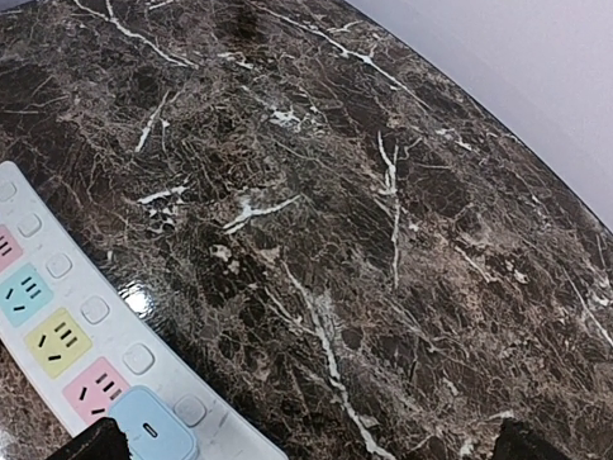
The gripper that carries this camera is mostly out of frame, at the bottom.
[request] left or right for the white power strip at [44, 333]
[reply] left
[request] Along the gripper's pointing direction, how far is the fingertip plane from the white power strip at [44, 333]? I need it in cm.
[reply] 10.9
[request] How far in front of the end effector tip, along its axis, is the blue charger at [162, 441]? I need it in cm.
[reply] 5.0
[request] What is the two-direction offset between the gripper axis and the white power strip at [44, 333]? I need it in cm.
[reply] 15.8 to the left, 6.3 down
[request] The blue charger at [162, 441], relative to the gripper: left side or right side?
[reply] left
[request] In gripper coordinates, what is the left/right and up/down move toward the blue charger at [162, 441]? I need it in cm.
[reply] 6.5 to the left, 6.9 down
